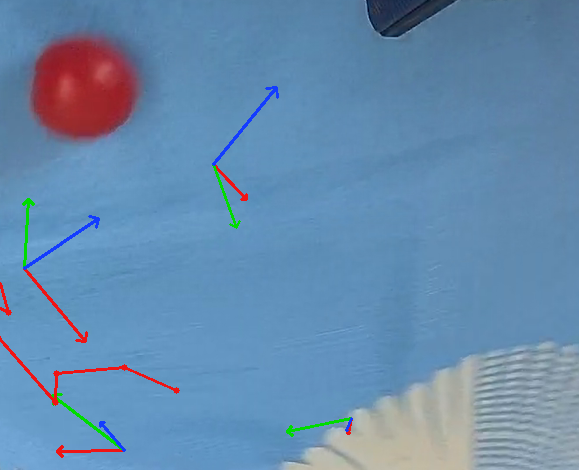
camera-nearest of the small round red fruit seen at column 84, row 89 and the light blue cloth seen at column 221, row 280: the small round red fruit
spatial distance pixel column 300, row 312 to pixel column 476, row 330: 8.6 cm
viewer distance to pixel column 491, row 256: 26.0 cm
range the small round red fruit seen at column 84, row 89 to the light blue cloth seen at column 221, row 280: 9.3 cm
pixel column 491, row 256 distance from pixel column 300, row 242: 8.4 cm
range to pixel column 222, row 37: 19.0 cm
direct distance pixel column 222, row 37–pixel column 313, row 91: 3.5 cm
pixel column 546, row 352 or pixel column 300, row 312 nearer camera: pixel column 300, row 312
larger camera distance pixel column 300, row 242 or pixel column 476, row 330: pixel column 476, row 330
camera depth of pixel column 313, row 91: 20.7 cm
